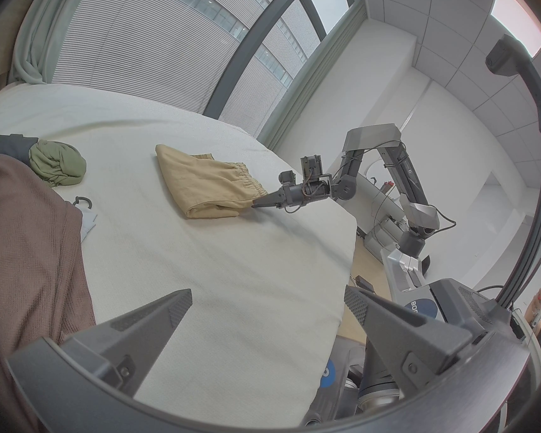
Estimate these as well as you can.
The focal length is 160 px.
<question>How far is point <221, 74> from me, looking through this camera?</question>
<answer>43.9 in</answer>
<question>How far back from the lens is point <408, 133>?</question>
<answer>74.0 in</answer>
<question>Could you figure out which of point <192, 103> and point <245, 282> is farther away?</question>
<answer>Point <192, 103></answer>
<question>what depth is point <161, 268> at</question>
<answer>7.5 in</answer>
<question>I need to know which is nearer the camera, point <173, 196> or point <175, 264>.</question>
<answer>Point <175, 264></answer>
